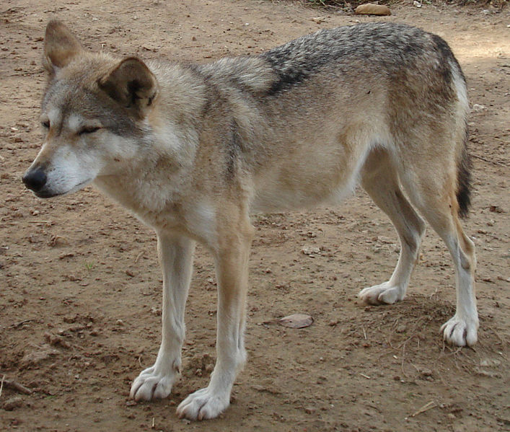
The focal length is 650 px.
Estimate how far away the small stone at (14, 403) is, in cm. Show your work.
Edge pixels: (2, 407), (23, 399)
True span ~ 11.9 cm
Span in the image = sqrt((23 - 2)**2 + (407 - 399)**2) = 22 px
Depth = focal length * true span / span in the image = 650 * 11.9 / 22 = 351.6 cm
